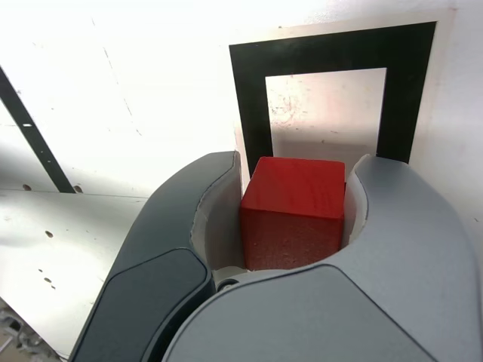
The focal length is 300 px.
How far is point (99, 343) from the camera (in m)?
0.058
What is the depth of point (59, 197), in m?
0.281
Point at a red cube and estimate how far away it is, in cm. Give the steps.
Location: (292, 201)
Edges: (240, 212), (343, 216)
Apparent size = sqrt((343 - 240)^2 + (216 - 212)^2) = 103 px
True size ≈ 3.8 cm
Distance from the camera = focal length * true size / apparent size = 300 * 3.8 / 103 = 11.1 cm
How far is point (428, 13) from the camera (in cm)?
12.8
